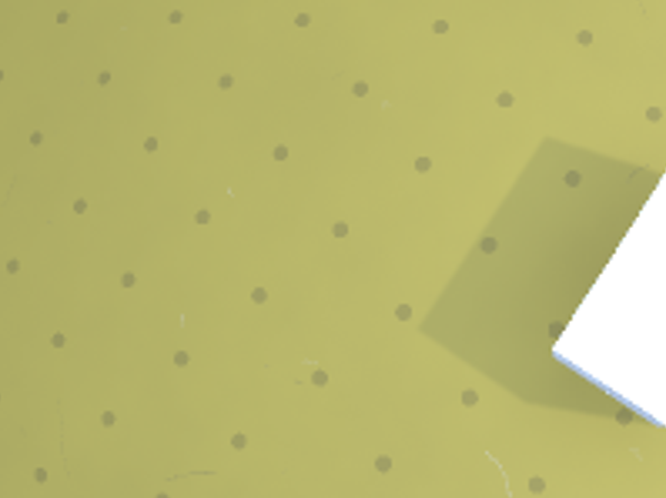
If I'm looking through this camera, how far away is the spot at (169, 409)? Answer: I'd say 363mm.
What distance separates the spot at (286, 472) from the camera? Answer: Roughly 348mm from the viewpoint.
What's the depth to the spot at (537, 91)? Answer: Close to 350mm.
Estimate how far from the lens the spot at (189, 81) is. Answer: About 385mm.
